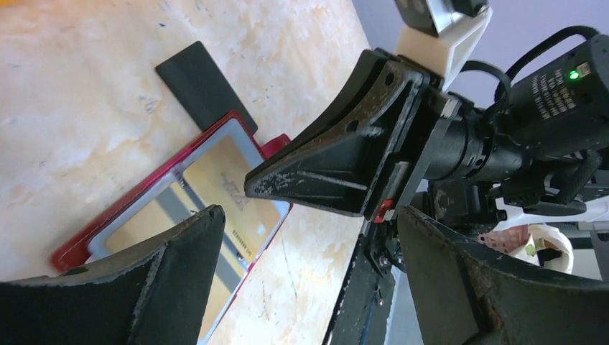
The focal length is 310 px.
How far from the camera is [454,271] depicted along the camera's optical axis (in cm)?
9.0

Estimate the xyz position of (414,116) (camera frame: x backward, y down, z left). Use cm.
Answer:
(-17.9, -3.2, -6.0)

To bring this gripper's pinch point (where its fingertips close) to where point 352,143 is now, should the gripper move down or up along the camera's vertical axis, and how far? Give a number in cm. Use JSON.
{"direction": "up", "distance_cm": 3.7}

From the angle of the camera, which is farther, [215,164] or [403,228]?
[215,164]

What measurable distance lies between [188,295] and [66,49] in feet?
0.499

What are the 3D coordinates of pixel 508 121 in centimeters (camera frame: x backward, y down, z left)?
(-19.7, -3.3, -12.8)

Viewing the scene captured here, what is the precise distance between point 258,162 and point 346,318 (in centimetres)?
21.2

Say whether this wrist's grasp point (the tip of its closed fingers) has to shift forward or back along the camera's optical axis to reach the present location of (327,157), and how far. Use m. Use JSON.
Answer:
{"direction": "forward", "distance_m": 0.046}

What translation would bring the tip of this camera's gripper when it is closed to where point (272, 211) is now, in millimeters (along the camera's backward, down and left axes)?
(-114, 14, 31)

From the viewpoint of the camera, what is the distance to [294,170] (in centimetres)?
19.6

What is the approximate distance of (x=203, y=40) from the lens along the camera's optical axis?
24.4 cm

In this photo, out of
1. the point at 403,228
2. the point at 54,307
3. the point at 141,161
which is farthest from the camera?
the point at 141,161

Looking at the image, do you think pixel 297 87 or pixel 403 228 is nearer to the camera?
pixel 403 228

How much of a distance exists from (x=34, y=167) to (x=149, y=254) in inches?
4.22

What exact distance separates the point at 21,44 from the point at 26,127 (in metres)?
0.042

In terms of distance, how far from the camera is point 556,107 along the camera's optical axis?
0.172m

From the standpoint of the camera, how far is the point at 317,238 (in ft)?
1.078

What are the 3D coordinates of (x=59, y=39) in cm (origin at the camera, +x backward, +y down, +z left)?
(-16.3, -7.1, 13.3)

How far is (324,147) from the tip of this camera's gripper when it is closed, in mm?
51

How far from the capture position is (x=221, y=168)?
22.5cm

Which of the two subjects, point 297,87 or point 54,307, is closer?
point 54,307

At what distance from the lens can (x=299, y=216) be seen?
31.0cm

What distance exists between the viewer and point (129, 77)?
0.191m

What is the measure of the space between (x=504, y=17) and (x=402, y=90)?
52.3 cm

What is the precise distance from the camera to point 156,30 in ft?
0.693

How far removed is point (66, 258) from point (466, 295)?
0.571 ft

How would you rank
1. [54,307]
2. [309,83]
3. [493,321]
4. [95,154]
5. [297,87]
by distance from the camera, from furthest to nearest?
[309,83] > [297,87] > [95,154] > [493,321] > [54,307]
